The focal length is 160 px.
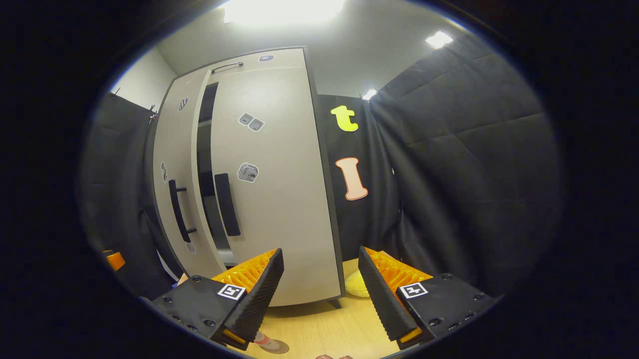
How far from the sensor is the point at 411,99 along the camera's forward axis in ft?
2.549

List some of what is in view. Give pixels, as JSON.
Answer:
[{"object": "coaster", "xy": [275, 346]}, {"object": "cabinet", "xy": [239, 62]}]

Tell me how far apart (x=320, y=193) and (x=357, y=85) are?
5.083 ft

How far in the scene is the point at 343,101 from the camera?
1.199m

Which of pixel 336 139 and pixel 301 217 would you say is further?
pixel 336 139

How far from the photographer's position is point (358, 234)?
97.3cm

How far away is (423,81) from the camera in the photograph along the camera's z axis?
0.621 metres

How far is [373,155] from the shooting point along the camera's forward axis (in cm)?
113.3

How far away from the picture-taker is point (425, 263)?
0.757m

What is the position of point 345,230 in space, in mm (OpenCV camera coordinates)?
(158, 329, 938)

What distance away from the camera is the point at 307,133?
335mm

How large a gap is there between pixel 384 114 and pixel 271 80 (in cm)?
104.9

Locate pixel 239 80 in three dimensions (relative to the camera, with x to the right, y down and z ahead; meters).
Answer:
(-0.200, -0.289, 0.278)

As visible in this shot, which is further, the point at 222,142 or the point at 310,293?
the point at 310,293

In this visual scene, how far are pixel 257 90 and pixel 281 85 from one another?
0.061 meters

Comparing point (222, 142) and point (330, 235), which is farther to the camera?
point (330, 235)

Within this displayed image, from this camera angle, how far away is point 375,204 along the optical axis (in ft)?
3.453

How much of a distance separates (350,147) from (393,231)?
0.756m
